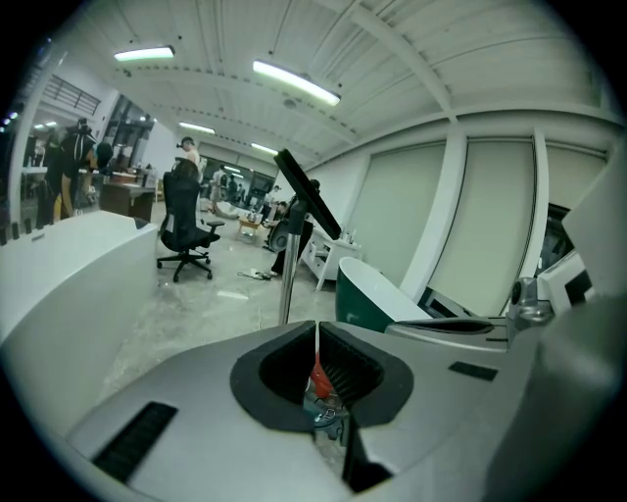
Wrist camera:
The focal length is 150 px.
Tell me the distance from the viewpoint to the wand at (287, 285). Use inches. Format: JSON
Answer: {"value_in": 15.5}
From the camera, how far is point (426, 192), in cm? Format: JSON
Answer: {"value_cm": 158.9}
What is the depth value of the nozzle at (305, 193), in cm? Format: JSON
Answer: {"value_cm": 34.6}
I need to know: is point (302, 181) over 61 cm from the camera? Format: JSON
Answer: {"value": false}
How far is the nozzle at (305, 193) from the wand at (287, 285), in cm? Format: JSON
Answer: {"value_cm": 24.6}
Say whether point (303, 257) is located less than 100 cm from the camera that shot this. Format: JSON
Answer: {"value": false}
